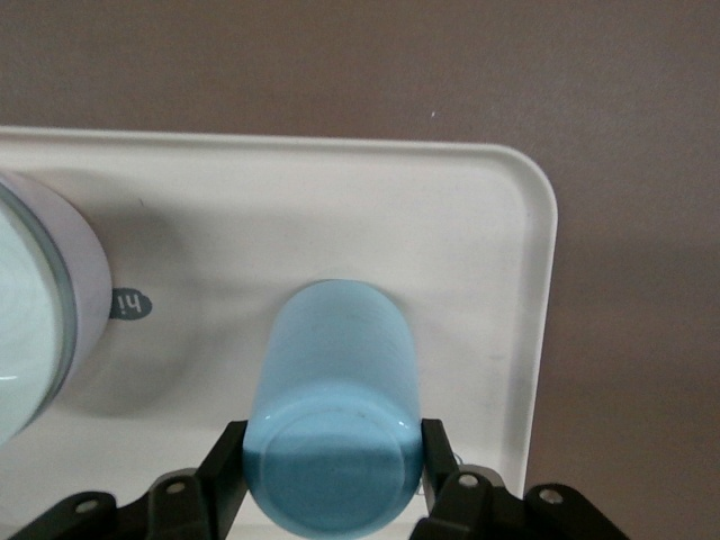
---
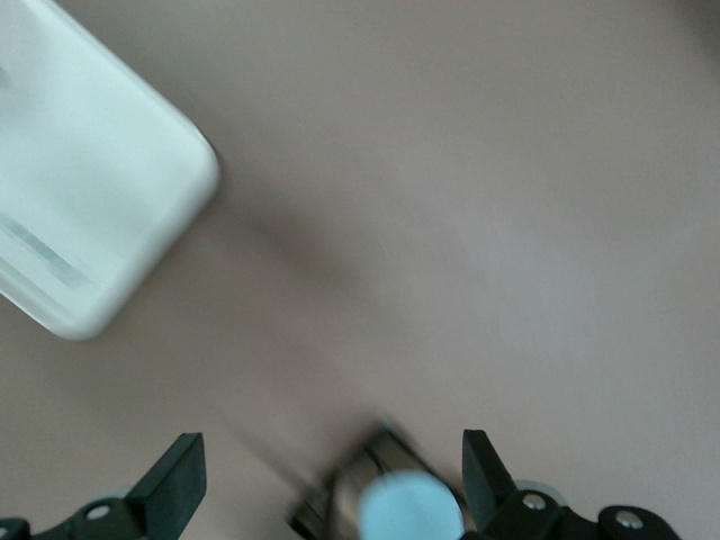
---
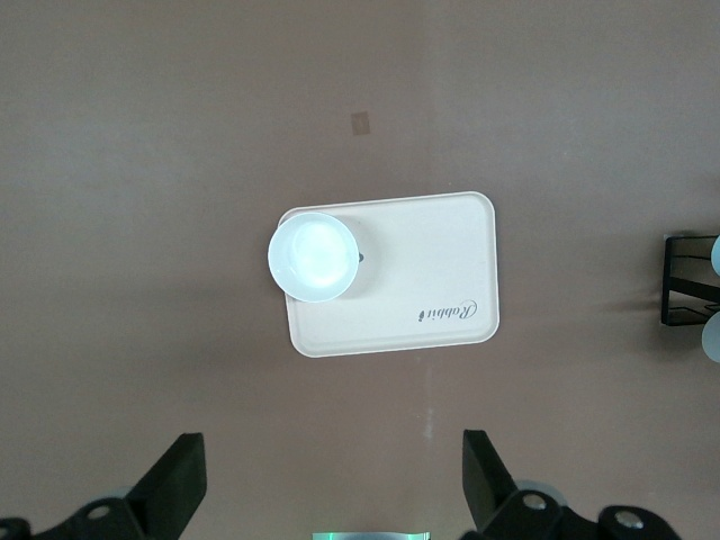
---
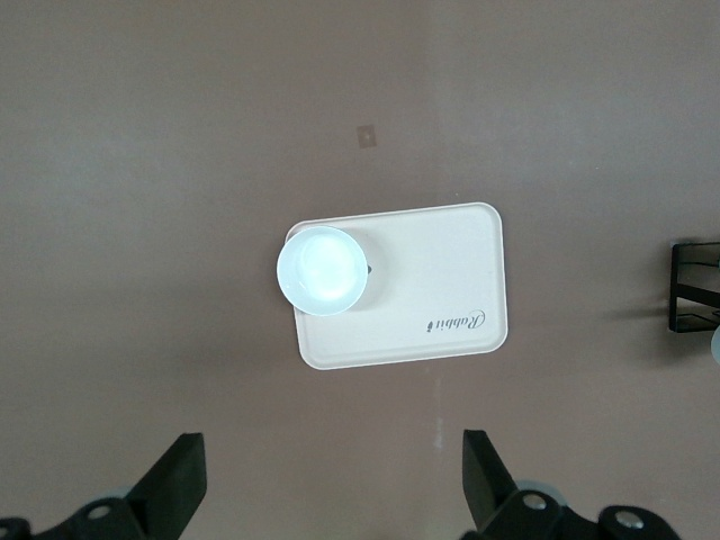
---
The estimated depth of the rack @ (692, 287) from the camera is 600 mm.
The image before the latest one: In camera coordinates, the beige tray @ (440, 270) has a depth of 630 mm.
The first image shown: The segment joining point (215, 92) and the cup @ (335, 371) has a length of 135 mm.
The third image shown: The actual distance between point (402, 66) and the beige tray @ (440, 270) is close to 284 mm.
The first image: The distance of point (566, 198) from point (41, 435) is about 285 mm.
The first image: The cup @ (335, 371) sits 135 mm from the camera.
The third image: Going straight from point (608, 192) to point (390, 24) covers 380 mm.
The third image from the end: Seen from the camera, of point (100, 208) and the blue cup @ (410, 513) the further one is point (100, 208).
